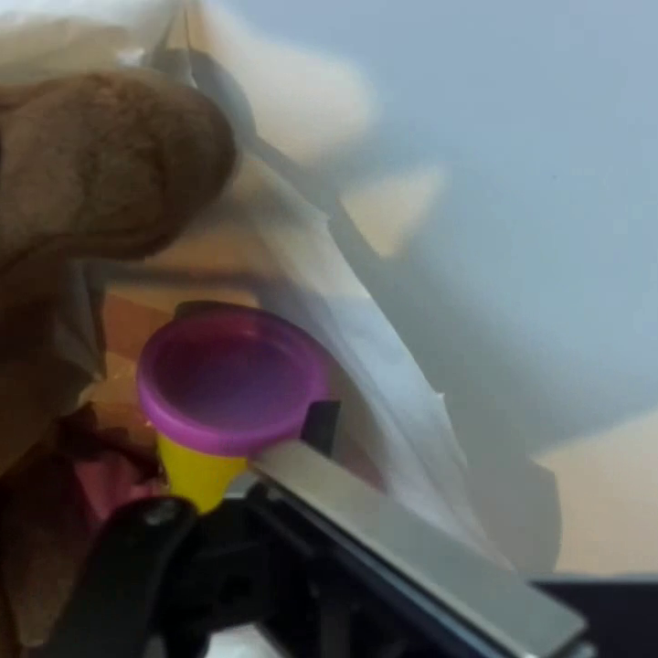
Q: Tell me if the magenta lid at [233, 371] would slide into a 0.078 m opening without touching the sides. Answer yes or no.
A: yes
Q: Where along the depth axis is the magenta lid at [233, 371], counting from the camera? Reply in plain English.
A: Roughly 0.183 m.
